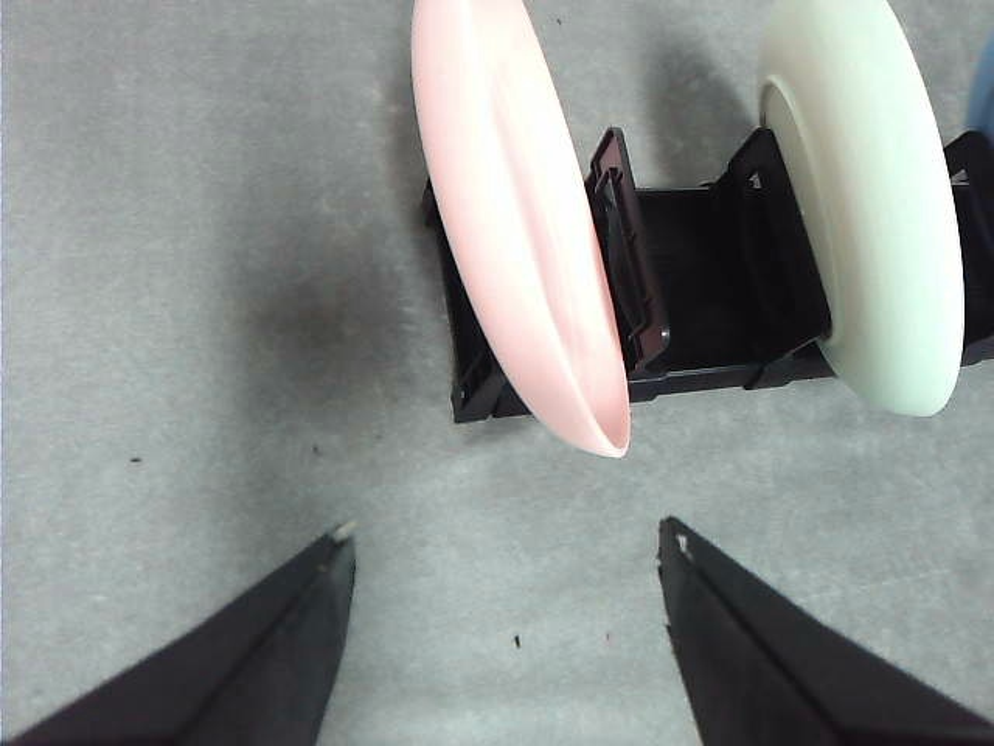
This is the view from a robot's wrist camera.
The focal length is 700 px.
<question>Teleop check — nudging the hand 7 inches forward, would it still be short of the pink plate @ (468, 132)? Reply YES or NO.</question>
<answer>NO.</answer>
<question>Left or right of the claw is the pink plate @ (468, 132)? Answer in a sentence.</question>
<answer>Compared with the jaws, the pink plate @ (468, 132) is off to the left.</answer>
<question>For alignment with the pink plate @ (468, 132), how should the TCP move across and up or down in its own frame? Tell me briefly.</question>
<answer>The gripper should go 0.4 inches left and 2.6 inches up.</answer>
